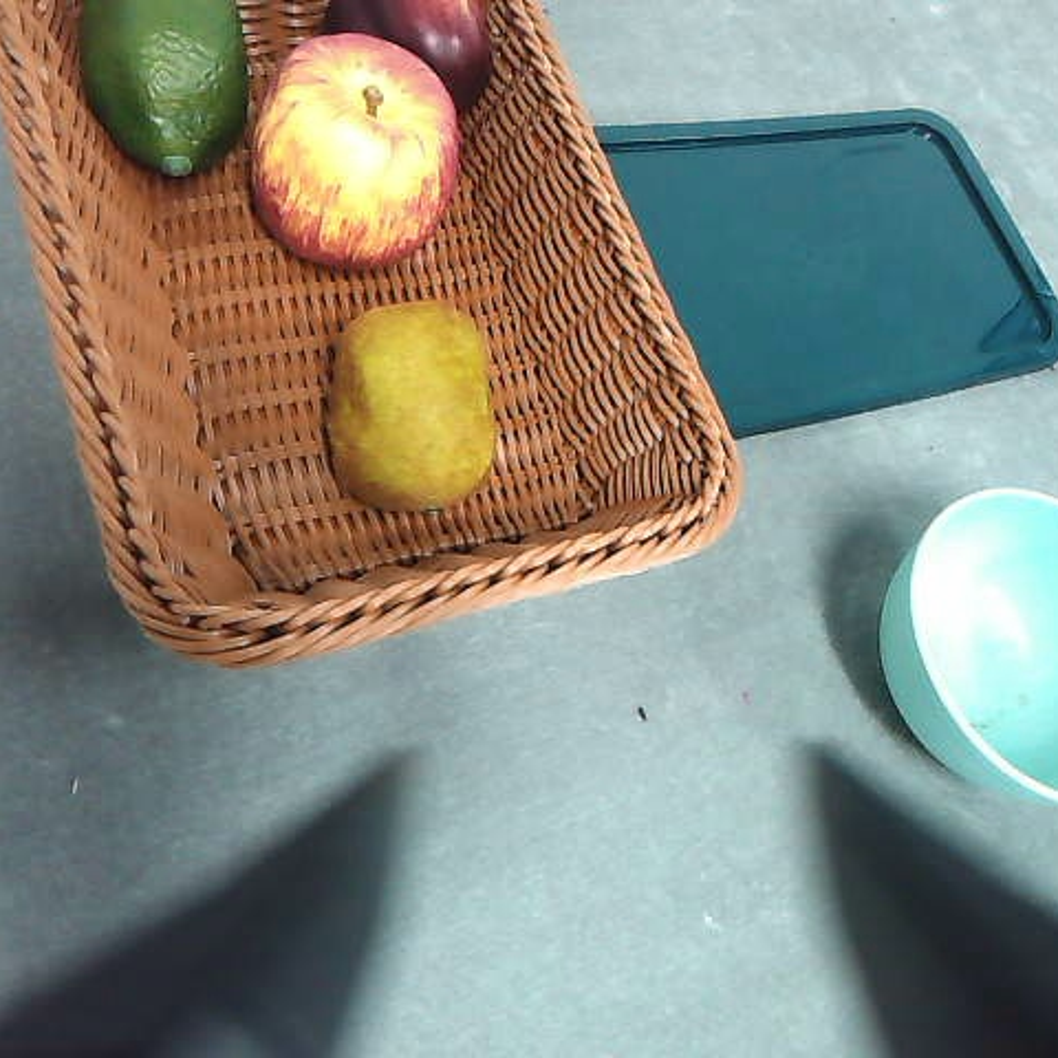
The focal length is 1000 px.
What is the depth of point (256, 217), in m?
0.377
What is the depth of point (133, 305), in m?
0.324
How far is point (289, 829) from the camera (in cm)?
30.7
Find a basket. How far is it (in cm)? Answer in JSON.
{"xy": [113, 441], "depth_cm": 27.4}
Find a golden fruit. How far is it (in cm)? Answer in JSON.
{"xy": [413, 406], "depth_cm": 31.5}
